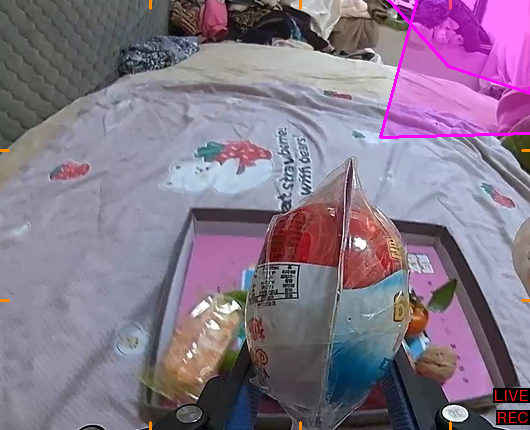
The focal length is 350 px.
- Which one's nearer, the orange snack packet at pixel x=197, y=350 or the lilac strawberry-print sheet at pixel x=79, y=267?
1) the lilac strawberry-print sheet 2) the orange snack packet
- 2)
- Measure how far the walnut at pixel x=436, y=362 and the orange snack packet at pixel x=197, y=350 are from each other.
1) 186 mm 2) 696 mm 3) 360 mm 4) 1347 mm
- 1)
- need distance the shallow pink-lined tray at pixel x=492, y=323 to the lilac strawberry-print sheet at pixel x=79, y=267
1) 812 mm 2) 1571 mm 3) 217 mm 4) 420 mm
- 4)
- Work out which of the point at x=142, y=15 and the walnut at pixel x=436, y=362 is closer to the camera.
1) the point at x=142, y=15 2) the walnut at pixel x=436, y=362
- 2)
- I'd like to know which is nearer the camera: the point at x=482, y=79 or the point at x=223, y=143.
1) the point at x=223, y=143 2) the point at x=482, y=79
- 1)
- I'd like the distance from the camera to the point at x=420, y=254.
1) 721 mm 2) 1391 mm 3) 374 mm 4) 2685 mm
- 3)
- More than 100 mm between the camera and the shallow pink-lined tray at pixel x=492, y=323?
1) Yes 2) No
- 1)
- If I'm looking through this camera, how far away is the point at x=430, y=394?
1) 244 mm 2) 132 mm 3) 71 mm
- 3)
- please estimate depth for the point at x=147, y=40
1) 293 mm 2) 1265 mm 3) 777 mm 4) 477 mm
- 2)
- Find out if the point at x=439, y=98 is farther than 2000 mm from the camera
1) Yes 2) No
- 2)
